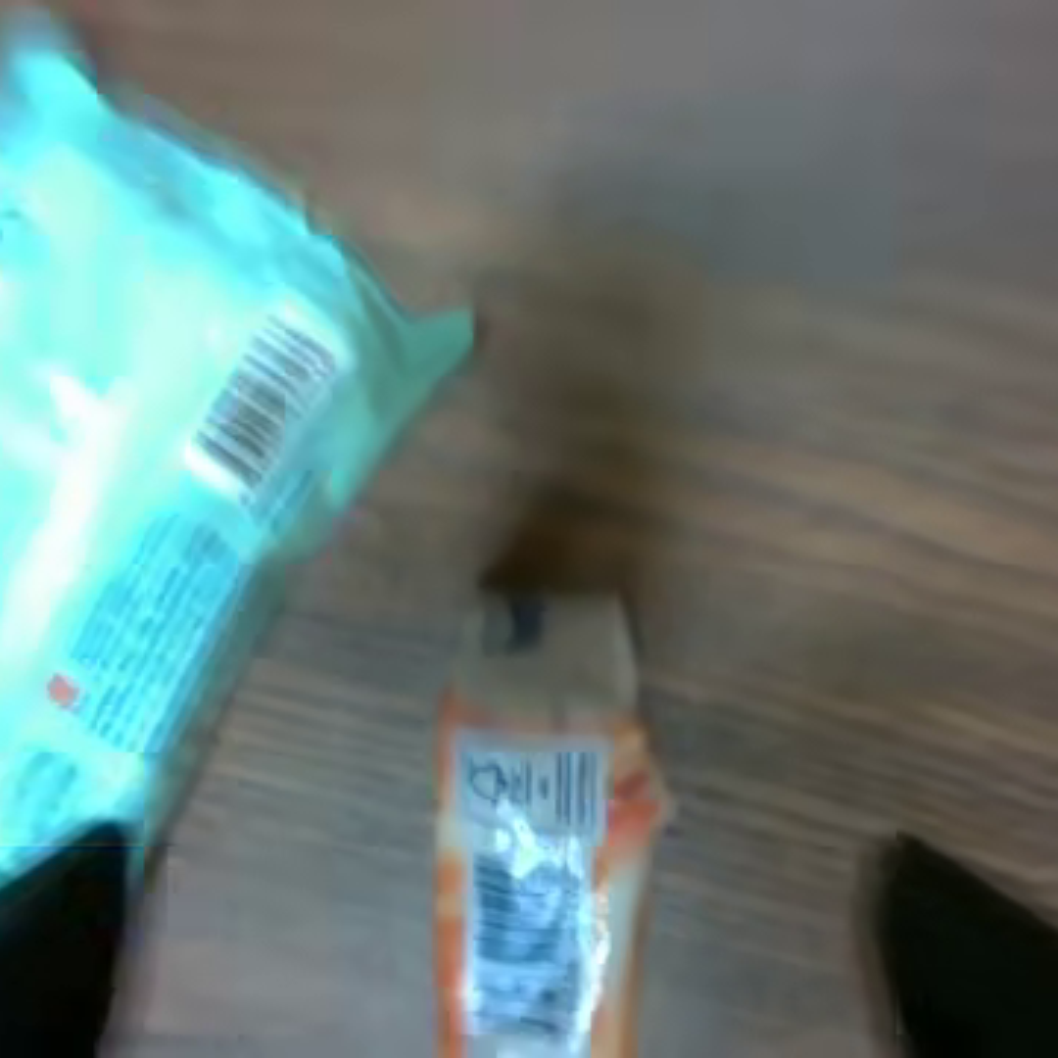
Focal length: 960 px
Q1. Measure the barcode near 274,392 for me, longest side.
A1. Somewhere around 24 mm.

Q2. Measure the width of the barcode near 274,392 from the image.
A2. The barcode near 274,392: about 12 mm.

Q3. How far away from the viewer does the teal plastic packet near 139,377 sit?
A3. Depth: 143 mm.

